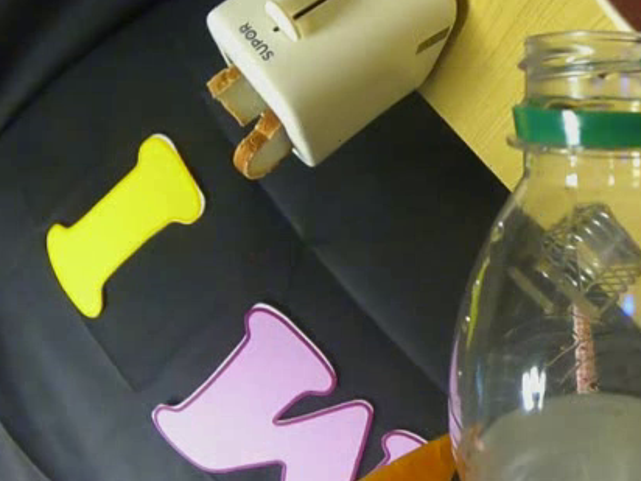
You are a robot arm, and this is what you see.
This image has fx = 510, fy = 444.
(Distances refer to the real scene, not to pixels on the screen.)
how far is it the spot at pixel (374, 137) to the spot at pixel (529, 335)
Reply in plain English.

That's roughly 24.2 in.

distance from camera to the spot at pixel (378, 181)? Reply in plain English.

The depth is 25.8 in.

If I'm looking through this camera, how far away is the spot at pixel (529, 335)? Reply in plain English.

I'd estimate 3.2 in.

I want to know how far the spot at pixel (392, 25) is from the spot at pixel (263, 24). Reply in plain English.

My estimate is 3.7 in.

depth from camera for the spot at pixel (374, 137)
Reply in plain English.

About 26.4 in from the camera.

Is the spot at pixel (389, 360) nearer the camera than the spot at pixel (263, 24) is? Write 1 for yes and 0 for no.

0

Range to the spot at pixel (392, 25)? Reply in plain English.

Approximately 12.9 in.

I want to know how far the spot at pixel (553, 77) is from the camera. Reply in plain English.

The spot at pixel (553, 77) sits about 3.0 in away.

